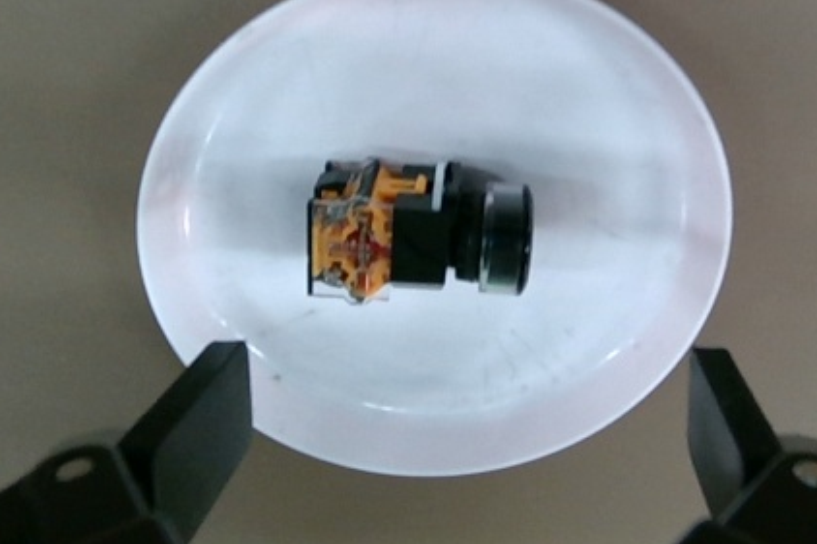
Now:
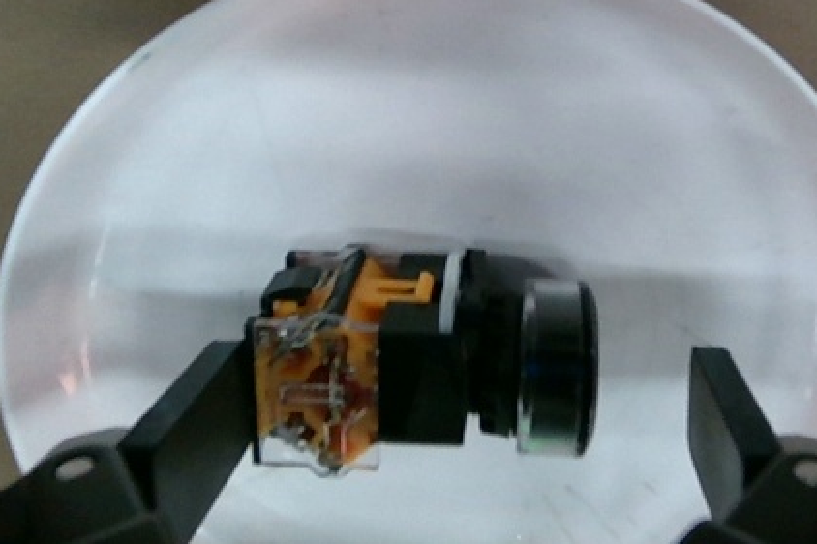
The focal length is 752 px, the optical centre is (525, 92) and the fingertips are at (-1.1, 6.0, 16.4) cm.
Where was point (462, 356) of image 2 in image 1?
[446, 226]
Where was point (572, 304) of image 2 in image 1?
[517, 199]
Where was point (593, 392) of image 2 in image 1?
[528, 253]
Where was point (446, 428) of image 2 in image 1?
[433, 274]
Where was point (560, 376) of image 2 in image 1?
[507, 244]
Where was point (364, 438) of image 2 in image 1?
[381, 279]
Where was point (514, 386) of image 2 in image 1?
[478, 248]
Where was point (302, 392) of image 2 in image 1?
[342, 248]
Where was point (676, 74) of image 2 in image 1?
[591, 49]
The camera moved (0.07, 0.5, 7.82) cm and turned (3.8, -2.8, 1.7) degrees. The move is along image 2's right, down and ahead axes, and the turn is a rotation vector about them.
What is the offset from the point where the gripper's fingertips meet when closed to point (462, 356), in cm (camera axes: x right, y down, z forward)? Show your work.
Match in image 1: (446, 226)
Lens distortion: small
Corrected for the turn = (446, 226) rotated by (-3.8, 2.8, -1.7) degrees = (487, 279)
Parallax in y = 279 - 356 = -77 px
Pixels from centre = 279 - 92 = 187 px
Depth = (focal length × move down - pixels from centre × move ahead) / parallax = (752 × 0.5 - 187 × 7.82) / (-77) = (376 - 1462.34) / (-77) = -1086.34 / (-77) = 14.1 cm
Right of the camera = (x - centre x) × depth / focal length = (462 - 525) × 14.1 / 752 = -1.2 cm
Down from the camera = (y - centre y) × depth / focal length = (356 - 92) × 14.1 / 752 = 5.0 cm
From the fingertips = (right, down, depth) - fingertips = (-1.2, 5.0, 14.1) - (-1.1, 6.0, 16.4) = (-0.1, -1.0, -2.3) cm
Between the fingers? maybe
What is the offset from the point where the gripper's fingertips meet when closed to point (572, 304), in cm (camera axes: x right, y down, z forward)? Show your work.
Match in image 1: (517, 199)
Lens distortion: small
Corrected for the turn = (517, 199) rotated by (-3.8, 2.8, -1.7) degrees = (558, 250)
Parallax in y = 250 - 304 = -54 px
Pixels from centre = 250 - 92 = 158 px
Depth = (focal length × move down - pixels from centre × move ahead) / parallax = (752 × 0.5 - 158 × 7.82) / (-54) = (376 - 1235.56) / (-54) = -859.56 / (-54) = 15.9 cm
Right of the camera = (x - centre x) × depth / focal length = (572 - 525) × 15.9 / 752 = 1.0 cm
Down from the camera = (y - centre y) × depth / focal length = (304 - 92) × 15.9 / 752 = 4.5 cm
From the fingertips = (right, down, depth) - fingertips = (1.0, 4.5, 15.9) - (-1.1, 6.0, 16.4) = (2.1, -1.5, -0.5) cm
Between the fingers? maybe
